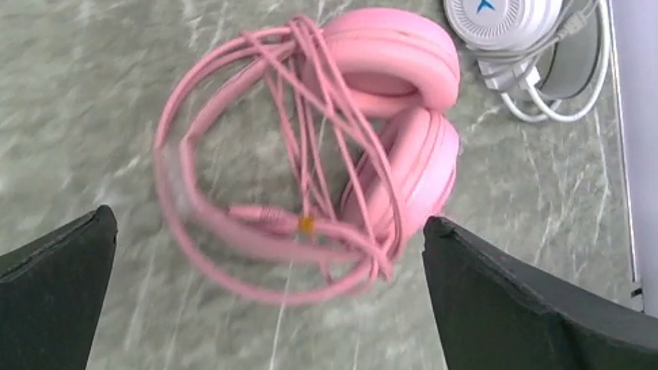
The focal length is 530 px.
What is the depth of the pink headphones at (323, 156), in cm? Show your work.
Actual size: about 19.9 cm
Endpoints: (155, 177), (458, 141)
Apparent size = sqrt((458 - 155)^2 + (177 - 141)^2) = 305 px
Distance = focal length * actual size / apparent size = 530 * 19.9 / 305 = 34.6 cm
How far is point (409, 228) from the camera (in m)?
0.339
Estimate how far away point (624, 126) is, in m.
0.633
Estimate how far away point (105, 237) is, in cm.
14.1
